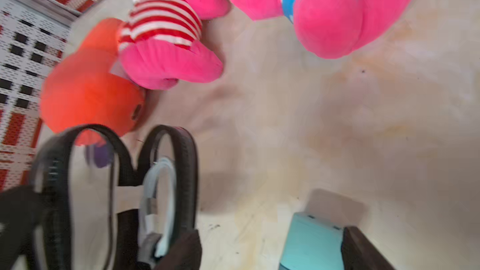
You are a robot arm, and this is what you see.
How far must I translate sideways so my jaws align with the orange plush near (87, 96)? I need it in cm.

19.3 cm to the left

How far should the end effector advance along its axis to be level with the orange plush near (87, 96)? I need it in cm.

15.7 cm

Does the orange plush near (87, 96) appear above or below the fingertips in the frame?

above

